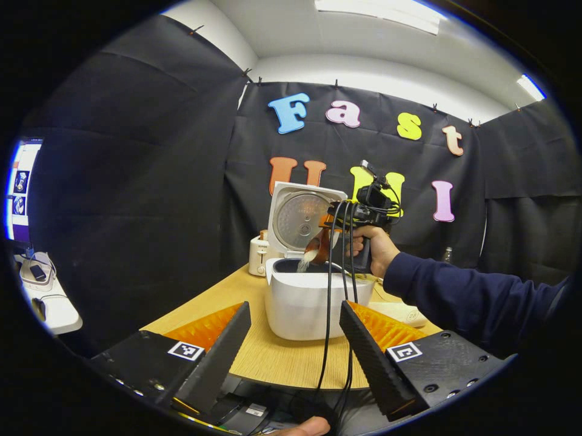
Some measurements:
Pixel (x=443, y=169): how much farther than the table located at (x=274, y=357)?
A: 40 in
B: 24 in
C: 105 in
D: 65 in
B: 24 in
How far would I have to move to get from the table located at (x=274, y=357) to pixel (x=316, y=117) in a straight line?
A: 49 in
B: 85 in
C: 148 in
D: 257 in
A: 49 in
Say which is nearer to the lens: pixel (x=231, y=235) or pixel (x=151, y=223).
A: pixel (x=231, y=235)
B: pixel (x=151, y=223)
B: pixel (x=151, y=223)
Give me the range from the camera to pixel (x=260, y=177).
A: 40 in
B: 20 in
A: 40 in
What's the length of the vector from pixel (x=151, y=223) to pixel (x=416, y=236)?
A: 53 in
B: 36 in
A: 53 in
